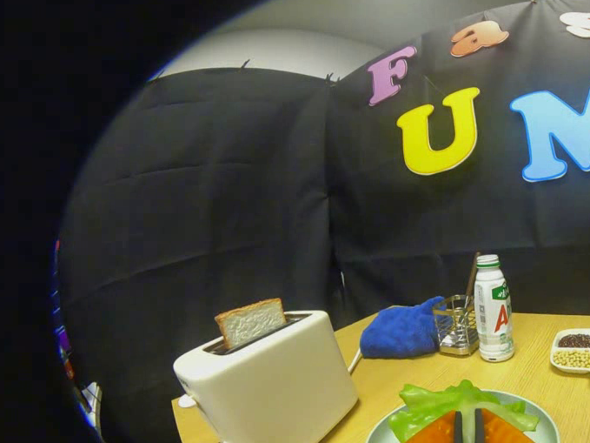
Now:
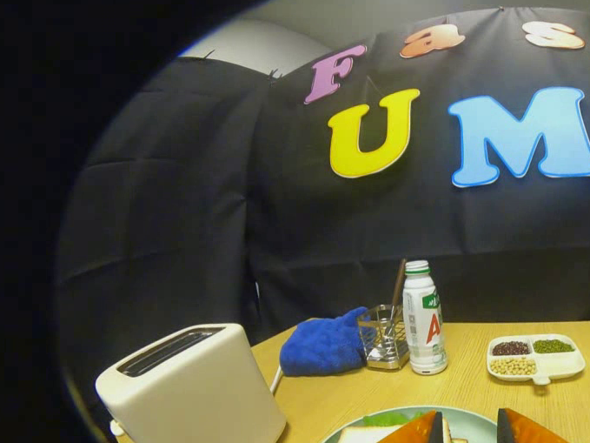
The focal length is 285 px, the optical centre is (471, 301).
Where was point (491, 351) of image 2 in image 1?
[557, 342]
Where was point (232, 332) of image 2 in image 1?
[317, 318]
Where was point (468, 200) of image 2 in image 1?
[539, 194]
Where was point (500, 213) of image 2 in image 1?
[570, 207]
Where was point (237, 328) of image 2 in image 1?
[322, 315]
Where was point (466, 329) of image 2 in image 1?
[537, 320]
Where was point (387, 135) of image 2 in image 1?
[455, 133]
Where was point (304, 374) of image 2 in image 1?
[381, 357]
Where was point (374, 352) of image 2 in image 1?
[447, 339]
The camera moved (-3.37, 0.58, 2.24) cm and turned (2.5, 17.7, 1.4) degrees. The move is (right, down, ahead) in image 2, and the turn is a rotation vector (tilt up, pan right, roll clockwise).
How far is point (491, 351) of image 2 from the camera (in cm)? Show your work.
Match in image 1: (557, 342)
Lens distortion: too large to triangulate
Depth by eye ≈ 50.7 cm
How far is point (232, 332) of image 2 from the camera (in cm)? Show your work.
Match in image 1: (317, 318)
Lens distortion: too large to triangulate
Depth by eye ≈ 21.8 cm
